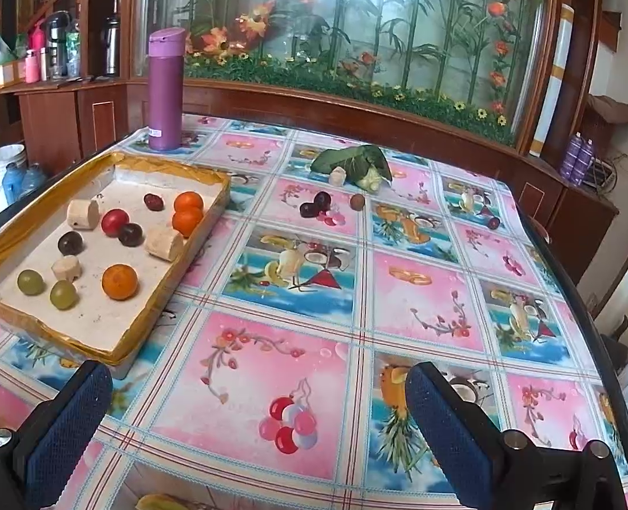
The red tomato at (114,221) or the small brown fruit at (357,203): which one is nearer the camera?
the red tomato
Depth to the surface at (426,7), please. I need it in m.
1.12 m
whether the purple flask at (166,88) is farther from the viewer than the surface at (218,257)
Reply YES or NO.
YES
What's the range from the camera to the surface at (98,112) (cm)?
127 cm
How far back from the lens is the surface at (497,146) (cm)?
132 cm
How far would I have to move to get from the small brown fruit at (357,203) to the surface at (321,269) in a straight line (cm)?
16 cm
